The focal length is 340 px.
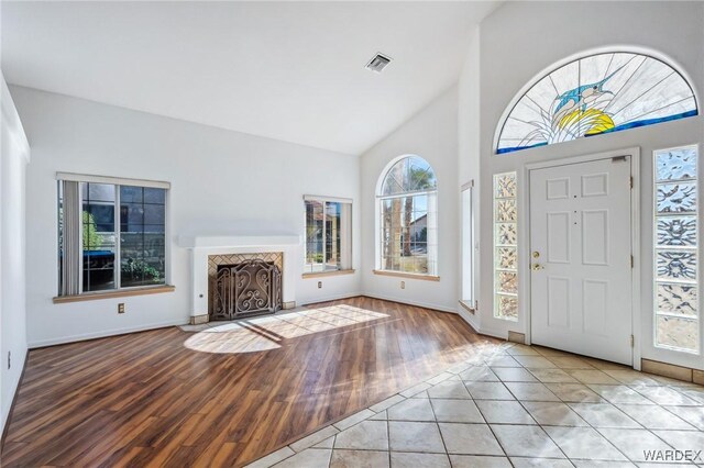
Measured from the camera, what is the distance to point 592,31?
10.8ft

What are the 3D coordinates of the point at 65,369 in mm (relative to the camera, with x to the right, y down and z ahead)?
(-2699, 1280, 3191)

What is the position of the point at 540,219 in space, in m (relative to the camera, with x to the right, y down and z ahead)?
(2.07, -0.16, 3.72)

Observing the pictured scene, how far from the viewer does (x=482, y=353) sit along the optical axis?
3.54 m

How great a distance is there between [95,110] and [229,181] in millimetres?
1776

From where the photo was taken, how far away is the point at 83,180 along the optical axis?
3.98 m

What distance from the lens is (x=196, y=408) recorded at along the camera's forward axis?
249 centimetres

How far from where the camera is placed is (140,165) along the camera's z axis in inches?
173

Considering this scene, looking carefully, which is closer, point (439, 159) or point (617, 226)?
point (617, 226)

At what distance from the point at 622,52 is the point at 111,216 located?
5877 millimetres

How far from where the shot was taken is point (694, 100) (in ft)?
9.34

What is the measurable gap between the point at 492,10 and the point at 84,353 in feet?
19.7

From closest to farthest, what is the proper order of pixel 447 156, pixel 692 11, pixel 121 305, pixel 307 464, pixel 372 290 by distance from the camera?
pixel 307 464 < pixel 692 11 < pixel 121 305 < pixel 447 156 < pixel 372 290

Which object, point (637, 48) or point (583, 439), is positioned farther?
point (637, 48)

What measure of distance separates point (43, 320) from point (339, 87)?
4.52 m

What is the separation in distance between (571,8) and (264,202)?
4.59m

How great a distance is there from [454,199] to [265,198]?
3053 mm

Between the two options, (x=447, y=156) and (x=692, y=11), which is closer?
(x=692, y=11)

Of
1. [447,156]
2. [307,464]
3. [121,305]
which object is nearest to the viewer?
[307,464]

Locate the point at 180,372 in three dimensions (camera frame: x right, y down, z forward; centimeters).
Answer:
(-158, 129, 313)

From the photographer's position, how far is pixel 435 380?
2.89 m

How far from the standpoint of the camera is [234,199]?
5227 millimetres

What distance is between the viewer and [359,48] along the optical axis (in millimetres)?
4039
